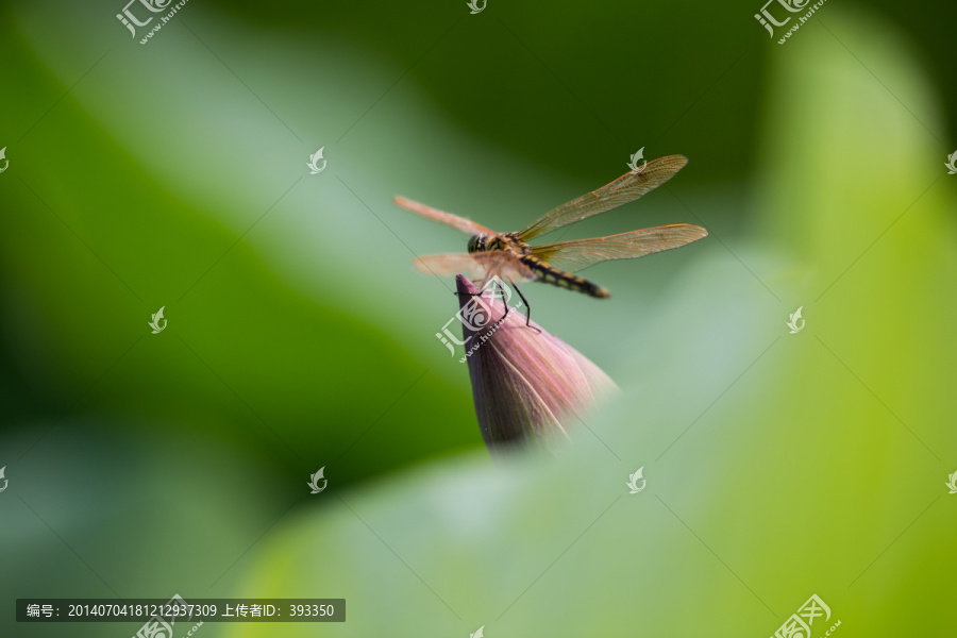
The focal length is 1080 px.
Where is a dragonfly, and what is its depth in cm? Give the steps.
Location: (559, 253)
Opposite edges: (415, 266), (706, 230)
Size in pixels = √((706 - 415)² + (266 - 230)²) = 293 px
Real size ≈ 6.0 cm
Distance = focal length × real size / size in pixels = 1080 × 6.0 / 293 = 22.1 cm
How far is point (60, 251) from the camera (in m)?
0.296
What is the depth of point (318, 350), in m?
0.284
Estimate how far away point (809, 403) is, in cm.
17.8
